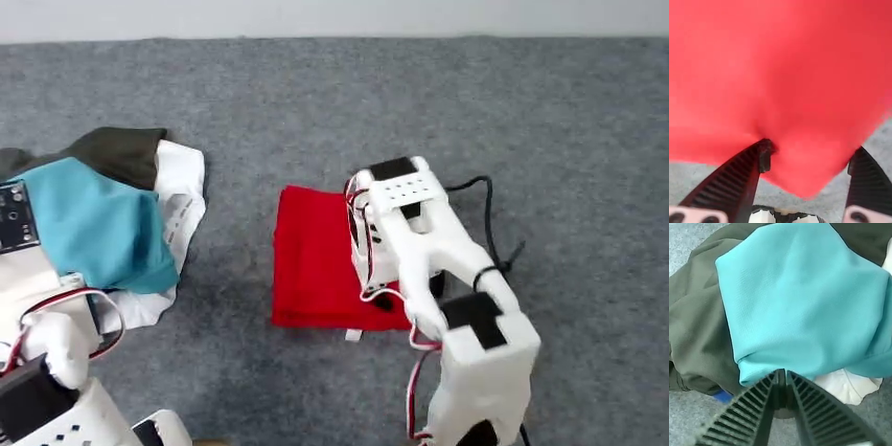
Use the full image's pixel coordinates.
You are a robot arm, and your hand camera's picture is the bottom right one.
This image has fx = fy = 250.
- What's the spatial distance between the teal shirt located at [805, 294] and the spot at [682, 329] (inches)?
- 4.8 inches
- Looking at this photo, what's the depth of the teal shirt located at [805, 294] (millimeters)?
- 202 millimeters
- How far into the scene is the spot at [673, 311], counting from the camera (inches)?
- 9.9 inches
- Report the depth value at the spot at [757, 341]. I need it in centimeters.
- 20.1 centimeters
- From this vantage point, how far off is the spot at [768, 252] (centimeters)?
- 21.2 centimeters
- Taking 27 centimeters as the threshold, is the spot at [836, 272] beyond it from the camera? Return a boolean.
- false
